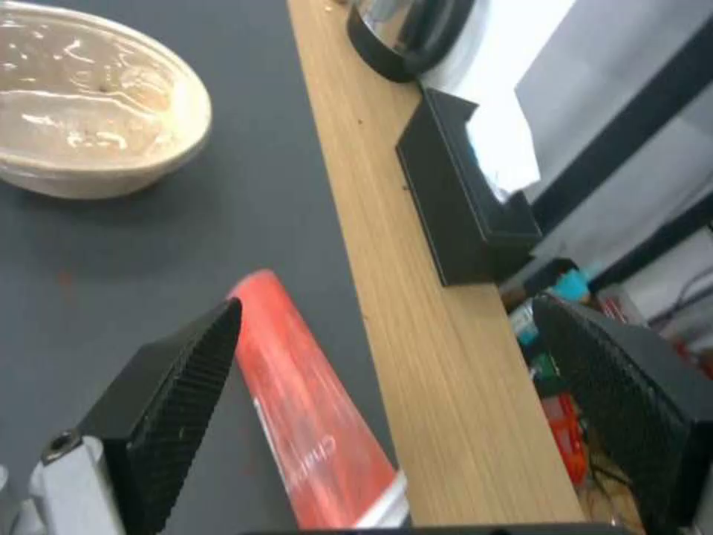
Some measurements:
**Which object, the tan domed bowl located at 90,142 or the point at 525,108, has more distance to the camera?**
It's the point at 525,108.

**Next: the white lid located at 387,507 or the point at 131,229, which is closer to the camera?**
The white lid located at 387,507 is closest.

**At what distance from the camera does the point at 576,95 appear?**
Close to 549 mm.

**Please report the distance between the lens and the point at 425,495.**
It's 373 mm away.

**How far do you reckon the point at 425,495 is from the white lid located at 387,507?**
Somewhere around 136 mm.

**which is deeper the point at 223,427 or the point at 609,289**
The point at 609,289 is further.

